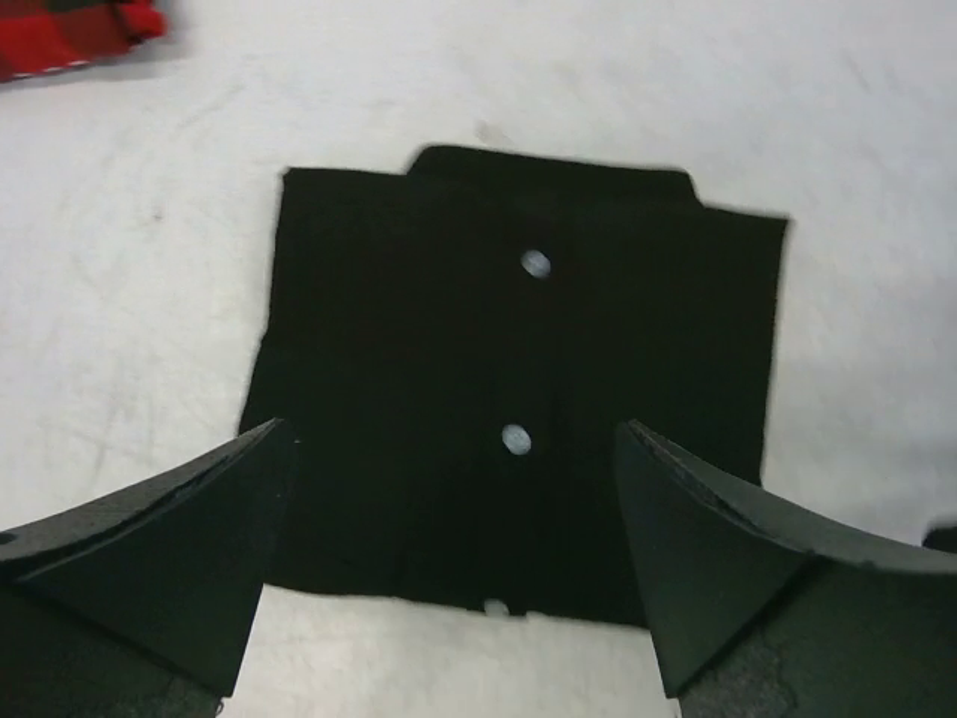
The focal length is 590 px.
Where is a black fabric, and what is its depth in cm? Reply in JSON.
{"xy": [413, 340], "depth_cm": 30.0}
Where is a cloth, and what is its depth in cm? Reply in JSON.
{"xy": [45, 33], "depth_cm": 30.4}
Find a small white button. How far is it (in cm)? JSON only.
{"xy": [536, 262], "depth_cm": 30.3}
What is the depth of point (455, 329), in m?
0.300
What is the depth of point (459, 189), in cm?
31.3
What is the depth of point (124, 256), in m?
0.324
